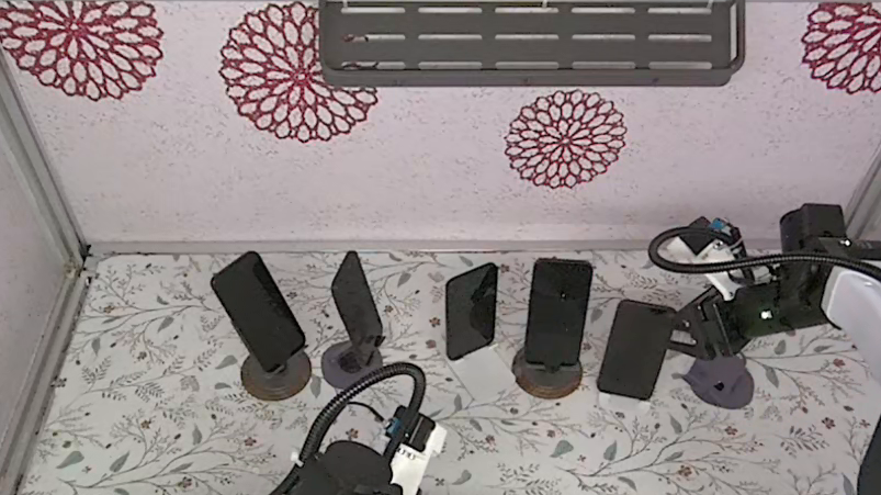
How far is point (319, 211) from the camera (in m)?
1.237
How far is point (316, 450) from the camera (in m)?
0.603
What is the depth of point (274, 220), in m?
1.241
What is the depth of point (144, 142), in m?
1.130
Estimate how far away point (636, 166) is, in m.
1.189
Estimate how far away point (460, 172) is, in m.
1.200
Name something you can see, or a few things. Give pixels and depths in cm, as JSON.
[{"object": "white phone stand", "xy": [487, 379], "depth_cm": 108.5}, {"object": "dark purple folding stand", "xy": [727, 383], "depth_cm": 103.1}, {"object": "purple round phone stand", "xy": [341, 362], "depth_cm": 108.9}, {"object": "wooden round phone stand", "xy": [264, 384], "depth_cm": 106.2}, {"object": "wooden round stand grey plate", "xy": [546, 382], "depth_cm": 108.1}]
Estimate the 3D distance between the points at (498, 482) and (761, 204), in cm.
61.7
